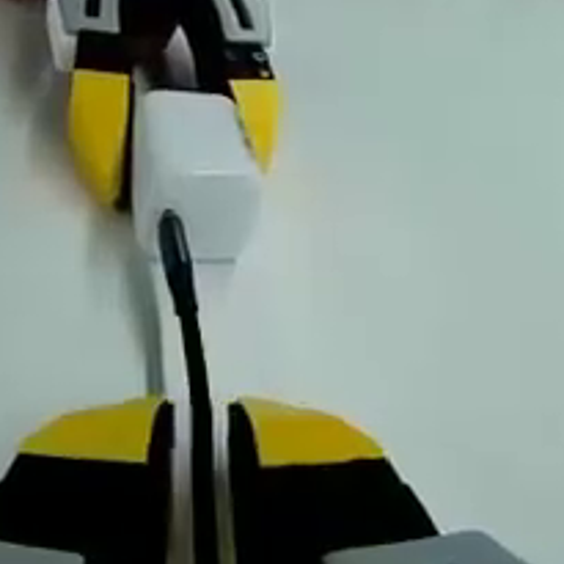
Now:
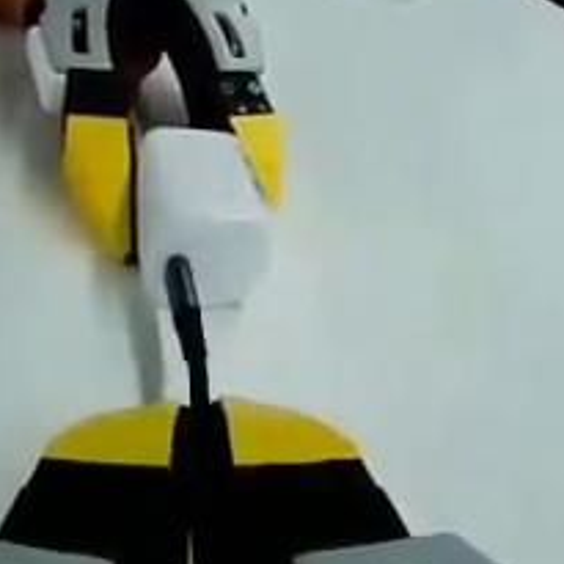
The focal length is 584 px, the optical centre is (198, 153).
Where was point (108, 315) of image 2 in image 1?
[103, 271]
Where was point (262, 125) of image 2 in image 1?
[260, 89]
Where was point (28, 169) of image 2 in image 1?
[40, 131]
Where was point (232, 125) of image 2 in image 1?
[231, 88]
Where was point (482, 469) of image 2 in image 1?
[472, 432]
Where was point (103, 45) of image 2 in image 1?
[113, 11]
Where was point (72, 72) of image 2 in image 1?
[82, 34]
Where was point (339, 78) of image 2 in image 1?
[354, 56]
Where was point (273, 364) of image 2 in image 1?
[264, 320]
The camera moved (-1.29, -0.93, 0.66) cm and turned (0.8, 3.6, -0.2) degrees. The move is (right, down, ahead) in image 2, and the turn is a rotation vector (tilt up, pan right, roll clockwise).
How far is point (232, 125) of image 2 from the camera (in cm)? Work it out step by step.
Same point in image 1: (231, 88)
Lens distortion: small
Without the rotation = (231, 88) rotated by (-0.8, -3.6, 0.2) degrees = (194, 96)
Shift in x = 194 - 232 = -38 px
Pixels from centre = 194 - 198 = -4 px
Depth = (focal length · move right - pixels from centre · move ahead) / shift = (584 · (-1.29) - (-4) · 0.66) / (-38) = (-753.36 - (-2.64)) / (-38) = -750.72 / (-38) = 19.8 cm
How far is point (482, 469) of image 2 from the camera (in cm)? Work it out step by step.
Same point in image 1: (472, 432)
Lens distortion: too large to triangulate
Depth ≈ 13.5 cm
